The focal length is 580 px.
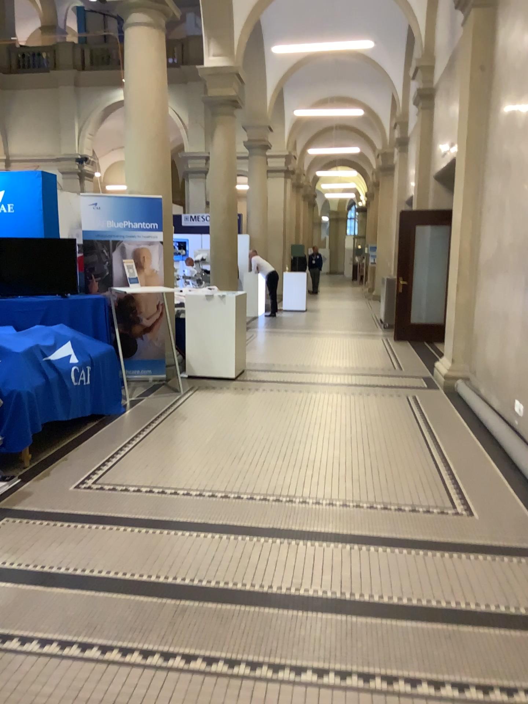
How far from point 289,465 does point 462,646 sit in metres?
2.01

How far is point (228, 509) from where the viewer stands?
134 inches

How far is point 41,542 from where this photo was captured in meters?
2.95

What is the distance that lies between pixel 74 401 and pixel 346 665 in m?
3.03

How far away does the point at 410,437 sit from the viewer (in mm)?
4723

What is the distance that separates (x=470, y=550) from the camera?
2.96 meters

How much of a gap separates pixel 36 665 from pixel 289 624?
0.95 metres

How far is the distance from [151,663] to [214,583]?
570 mm

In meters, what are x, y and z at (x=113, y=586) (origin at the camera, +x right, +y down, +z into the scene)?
(-0.67, 1.07, 2.59)

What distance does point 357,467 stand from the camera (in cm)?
408

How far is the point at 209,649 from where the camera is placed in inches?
85.7

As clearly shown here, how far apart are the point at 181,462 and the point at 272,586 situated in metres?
1.66

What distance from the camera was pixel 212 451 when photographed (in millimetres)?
4383

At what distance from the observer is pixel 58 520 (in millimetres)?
3186

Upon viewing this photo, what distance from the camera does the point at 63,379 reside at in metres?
4.34

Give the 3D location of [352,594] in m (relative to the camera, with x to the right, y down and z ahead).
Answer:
(0.39, 1.10, 2.56)

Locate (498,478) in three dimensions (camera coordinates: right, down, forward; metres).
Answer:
(1.59, 0.91, 3.94)
